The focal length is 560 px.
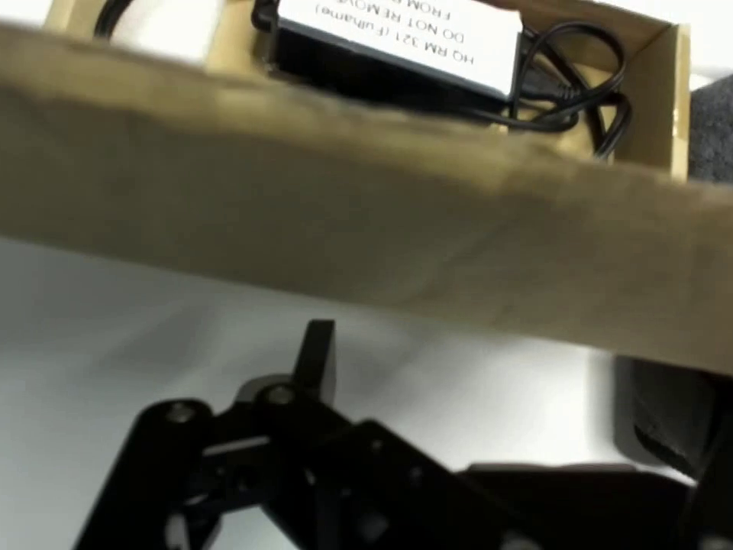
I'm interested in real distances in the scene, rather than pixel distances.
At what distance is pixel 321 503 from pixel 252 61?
218 millimetres

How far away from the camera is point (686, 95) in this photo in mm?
245

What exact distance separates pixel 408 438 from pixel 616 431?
0.10 meters

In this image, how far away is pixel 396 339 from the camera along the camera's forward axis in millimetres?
251

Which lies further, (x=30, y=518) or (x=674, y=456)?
(x=674, y=456)

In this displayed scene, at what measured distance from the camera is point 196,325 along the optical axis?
23.8 cm

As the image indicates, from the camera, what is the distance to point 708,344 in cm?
10.9

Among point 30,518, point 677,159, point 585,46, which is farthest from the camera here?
point 585,46

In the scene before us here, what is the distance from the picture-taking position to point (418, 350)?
25.2 centimetres

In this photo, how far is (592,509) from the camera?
0.281 ft

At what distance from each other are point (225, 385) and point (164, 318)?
38mm

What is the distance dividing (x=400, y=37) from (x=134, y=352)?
0.17 meters

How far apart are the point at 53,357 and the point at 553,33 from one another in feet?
0.85

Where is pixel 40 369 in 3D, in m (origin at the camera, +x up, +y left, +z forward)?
(-0.037, 0.129, 0.224)

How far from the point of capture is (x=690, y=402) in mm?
130

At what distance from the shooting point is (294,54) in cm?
23.6

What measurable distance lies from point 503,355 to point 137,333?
0.526 feet

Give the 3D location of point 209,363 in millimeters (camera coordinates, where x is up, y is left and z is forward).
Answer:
(-37, 66, 235)

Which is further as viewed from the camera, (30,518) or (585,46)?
(585,46)

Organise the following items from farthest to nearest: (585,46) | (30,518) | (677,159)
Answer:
(585,46), (677,159), (30,518)

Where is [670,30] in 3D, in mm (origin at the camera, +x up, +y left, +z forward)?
(111, -138, 253)

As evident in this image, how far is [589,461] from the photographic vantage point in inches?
10.02
